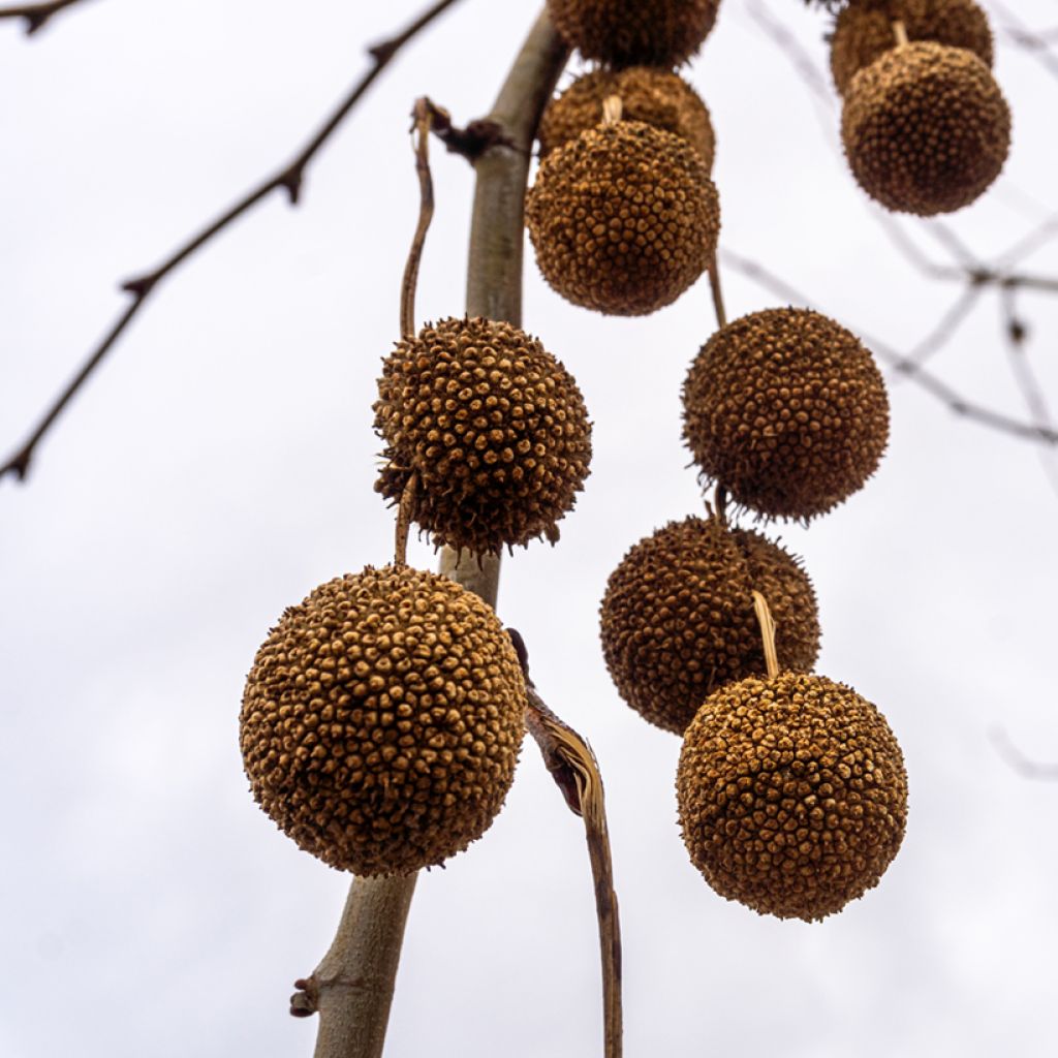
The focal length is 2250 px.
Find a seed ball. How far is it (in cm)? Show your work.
Position in the image: (383, 720)
Opposite edges: (345, 869), (422, 572)
Apparent span = √((422 - 345)² + (869 - 572)²) = 307 px
Physical span ≈ 3.0 cm
Depth = focal length × physical span / apparent span = 2250 × 3.0 / 307 = 22.0 cm
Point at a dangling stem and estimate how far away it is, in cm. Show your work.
Position in the image: (424, 215)
Opposite edges: (406, 336), (426, 98)
Apparent span = √((426 - 406)² + (336 - 98)²) = 239 px
Physical span ≈ 2.8 cm
Depth = focal length × physical span / apparent span = 2250 × 2.8 / 239 = 26.4 cm
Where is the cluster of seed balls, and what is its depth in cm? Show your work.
Position in the image: (706, 647)
Opposite edges: (756, 312), (769, 913)
Apparent span = √((769 - 756)² + (913 - 312)²) = 601 px
Physical span ≈ 6.8 cm
Depth = focal length × physical span / apparent span = 2250 × 6.8 / 601 = 25.5 cm
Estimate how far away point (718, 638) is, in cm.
25.4
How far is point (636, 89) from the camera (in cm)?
28.7
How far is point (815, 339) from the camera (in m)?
0.267
